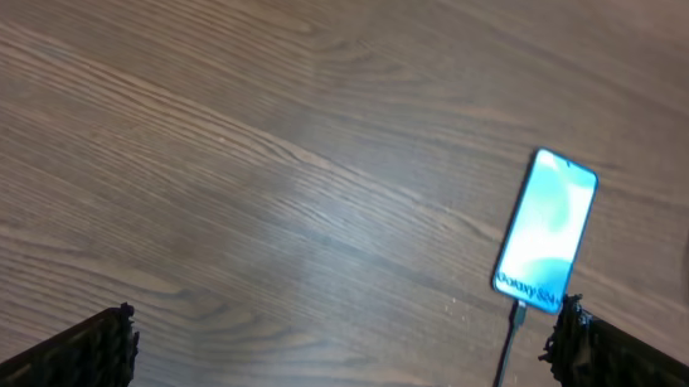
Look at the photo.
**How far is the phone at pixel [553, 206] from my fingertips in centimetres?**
About 40.0 cm.

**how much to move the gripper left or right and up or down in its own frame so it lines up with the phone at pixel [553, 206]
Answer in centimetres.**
22.9 cm right, 13.1 cm down.

